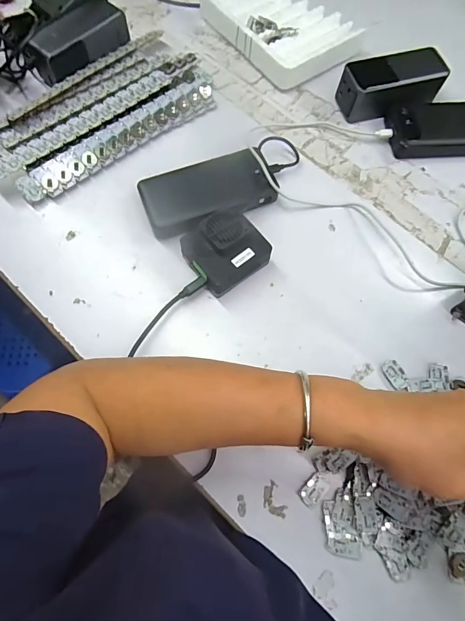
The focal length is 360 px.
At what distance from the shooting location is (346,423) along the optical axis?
231mm

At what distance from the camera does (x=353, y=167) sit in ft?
1.54

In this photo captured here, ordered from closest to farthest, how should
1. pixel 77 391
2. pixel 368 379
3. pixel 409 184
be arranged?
pixel 77 391
pixel 368 379
pixel 409 184

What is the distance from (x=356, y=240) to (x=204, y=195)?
18.8cm

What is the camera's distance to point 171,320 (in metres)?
0.39

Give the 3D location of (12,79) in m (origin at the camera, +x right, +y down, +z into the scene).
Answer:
(-0.305, -0.321, 0.503)

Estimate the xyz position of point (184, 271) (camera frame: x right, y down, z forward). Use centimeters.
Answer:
(-5.4, -4.4, 40.8)

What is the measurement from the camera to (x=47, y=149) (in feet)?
1.42

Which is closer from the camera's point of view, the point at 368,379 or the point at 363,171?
the point at 368,379

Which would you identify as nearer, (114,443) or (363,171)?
(114,443)

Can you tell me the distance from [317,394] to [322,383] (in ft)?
0.04

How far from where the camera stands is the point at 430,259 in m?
0.43

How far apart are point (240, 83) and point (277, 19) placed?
11.3 centimetres

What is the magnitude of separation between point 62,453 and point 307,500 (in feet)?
0.75

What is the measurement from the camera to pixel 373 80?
0.46m

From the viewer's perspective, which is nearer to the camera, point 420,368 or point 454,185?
point 420,368

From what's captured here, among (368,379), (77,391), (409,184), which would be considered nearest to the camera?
(77,391)

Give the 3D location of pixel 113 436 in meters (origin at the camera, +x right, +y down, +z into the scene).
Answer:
(-0.080, 0.085, 0.242)

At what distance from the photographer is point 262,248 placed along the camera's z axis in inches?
15.28

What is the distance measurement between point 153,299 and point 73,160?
0.20m

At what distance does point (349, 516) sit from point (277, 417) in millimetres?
161

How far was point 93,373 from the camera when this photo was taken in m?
0.26

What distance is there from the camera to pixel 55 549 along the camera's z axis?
173 mm
